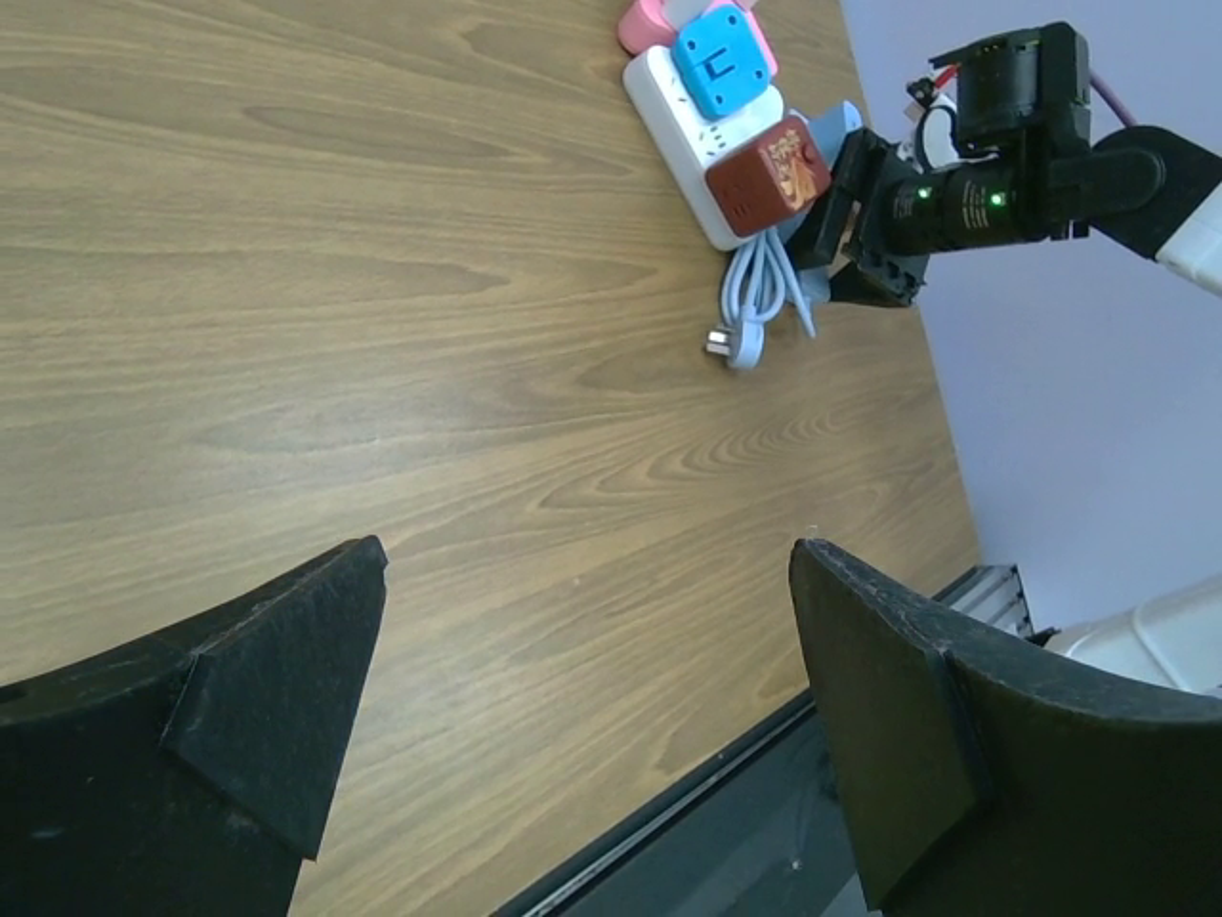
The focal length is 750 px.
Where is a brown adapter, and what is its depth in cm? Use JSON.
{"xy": [770, 169], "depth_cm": 48.9}
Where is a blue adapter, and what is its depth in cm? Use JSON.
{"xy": [722, 46], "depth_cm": 51.4}
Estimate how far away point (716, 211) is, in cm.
54.3
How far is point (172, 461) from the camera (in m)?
0.30
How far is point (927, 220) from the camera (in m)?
0.50
